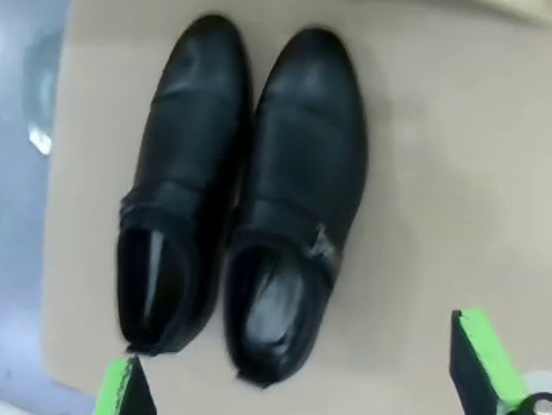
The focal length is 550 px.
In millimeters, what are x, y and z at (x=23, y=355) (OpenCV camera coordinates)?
(-826, 492, 1655)

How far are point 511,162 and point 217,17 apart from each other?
0.26 meters

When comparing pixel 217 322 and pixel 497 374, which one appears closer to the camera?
pixel 497 374

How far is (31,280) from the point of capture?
159.2 centimetres

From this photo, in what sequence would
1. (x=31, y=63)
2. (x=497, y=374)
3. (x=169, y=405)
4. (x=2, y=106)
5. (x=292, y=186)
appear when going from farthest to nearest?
1. (x=2, y=106)
2. (x=31, y=63)
3. (x=169, y=405)
4. (x=292, y=186)
5. (x=497, y=374)

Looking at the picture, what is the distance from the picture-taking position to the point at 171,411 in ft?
1.67

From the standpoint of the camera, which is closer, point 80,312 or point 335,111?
point 335,111

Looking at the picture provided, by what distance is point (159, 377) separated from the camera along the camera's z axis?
19.90 inches

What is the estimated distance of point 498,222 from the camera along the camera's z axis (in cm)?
41.5

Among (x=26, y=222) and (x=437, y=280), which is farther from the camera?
(x=26, y=222)

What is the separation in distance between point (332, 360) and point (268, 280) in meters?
0.12

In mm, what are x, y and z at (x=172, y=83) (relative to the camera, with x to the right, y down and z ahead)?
(-79, -97, 422)

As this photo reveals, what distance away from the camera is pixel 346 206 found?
410mm

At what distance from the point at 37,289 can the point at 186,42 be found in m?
1.40

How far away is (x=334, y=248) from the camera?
395 millimetres

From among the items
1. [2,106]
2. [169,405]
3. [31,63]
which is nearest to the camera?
[169,405]

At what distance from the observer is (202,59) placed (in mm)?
417

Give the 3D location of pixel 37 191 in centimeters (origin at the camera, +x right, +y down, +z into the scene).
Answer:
(-70.0, -5.1, 153.1)

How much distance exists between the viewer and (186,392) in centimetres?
50.2

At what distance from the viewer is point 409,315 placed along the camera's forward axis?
17.46 inches

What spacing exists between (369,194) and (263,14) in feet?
0.55

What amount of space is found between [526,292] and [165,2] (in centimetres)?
38.5

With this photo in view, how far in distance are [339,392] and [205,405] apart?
0.13 meters
